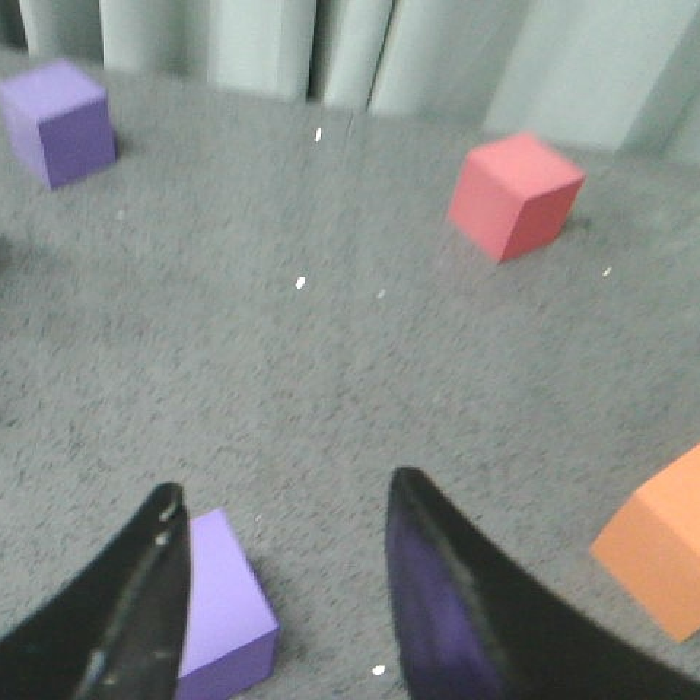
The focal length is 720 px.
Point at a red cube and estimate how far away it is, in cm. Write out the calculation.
Position in the image: (516, 188)
Edges: (478, 244), (546, 146)
Apparent span = √((546 − 478)² + (244 − 146)²) = 119 px
Real span ≈ 8.6 cm
Depth = focal length × real span ÷ apparent span = 720 × 8.6 ÷ 119 = 52.0 cm
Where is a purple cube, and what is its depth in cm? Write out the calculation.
Position in the image: (54, 108)
Edges: (41, 65), (78, 178)
Apparent span = √((78 − 41)² + (178 − 65)²) = 119 px
Real span ≈ 8.8 cm
Depth = focal length × real span ÷ apparent span = 720 × 8.8 ÷ 119 = 53.2 cm
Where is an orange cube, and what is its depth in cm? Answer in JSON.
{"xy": [675, 546], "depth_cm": 33.8}
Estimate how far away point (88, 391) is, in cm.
43.7
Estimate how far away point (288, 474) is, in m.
0.409
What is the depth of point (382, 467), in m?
0.417
